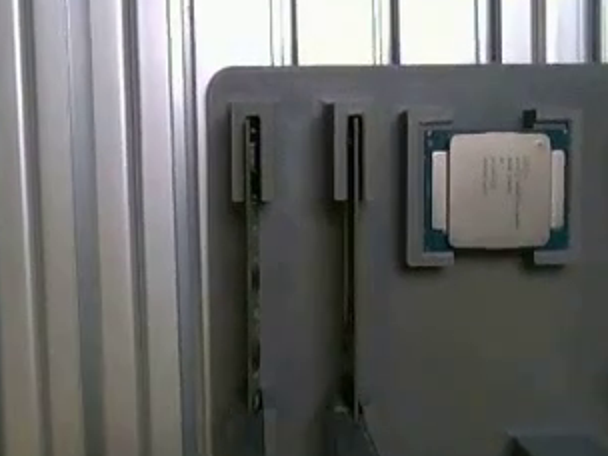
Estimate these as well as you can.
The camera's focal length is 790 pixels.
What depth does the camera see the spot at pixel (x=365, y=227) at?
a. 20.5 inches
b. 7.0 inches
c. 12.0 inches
c
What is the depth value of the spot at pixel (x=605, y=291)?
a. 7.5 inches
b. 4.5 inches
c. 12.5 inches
c
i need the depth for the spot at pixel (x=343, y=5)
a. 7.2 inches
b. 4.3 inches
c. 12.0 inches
c
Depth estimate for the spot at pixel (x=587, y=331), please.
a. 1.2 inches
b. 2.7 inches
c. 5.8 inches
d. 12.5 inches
d
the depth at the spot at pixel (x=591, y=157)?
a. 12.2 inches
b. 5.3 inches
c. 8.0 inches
a
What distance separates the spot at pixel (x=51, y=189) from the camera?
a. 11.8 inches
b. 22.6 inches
a
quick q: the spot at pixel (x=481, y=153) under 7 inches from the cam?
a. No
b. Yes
a
